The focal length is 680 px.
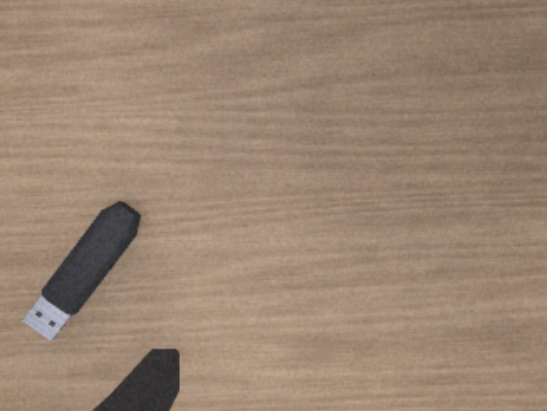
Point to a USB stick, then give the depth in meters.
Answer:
[84, 269], 0.232 meters

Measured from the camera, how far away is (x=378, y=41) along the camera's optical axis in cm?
21.6

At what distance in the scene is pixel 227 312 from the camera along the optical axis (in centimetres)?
24.0

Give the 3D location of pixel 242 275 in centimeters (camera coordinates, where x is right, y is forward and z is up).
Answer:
(-1.0, 23.7, -2.4)

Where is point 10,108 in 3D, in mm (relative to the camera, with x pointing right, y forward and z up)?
(-85, 230, 32)

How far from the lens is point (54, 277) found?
0.768 ft

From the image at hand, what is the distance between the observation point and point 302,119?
224 mm

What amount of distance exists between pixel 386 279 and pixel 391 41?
8.0 centimetres

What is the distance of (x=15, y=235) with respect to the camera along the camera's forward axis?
23.9 cm

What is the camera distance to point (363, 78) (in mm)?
219

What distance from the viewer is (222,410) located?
0.25 meters

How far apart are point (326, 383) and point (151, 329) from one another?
0.06 metres

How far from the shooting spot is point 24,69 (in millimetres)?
227

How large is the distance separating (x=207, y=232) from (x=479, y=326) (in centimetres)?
9.9
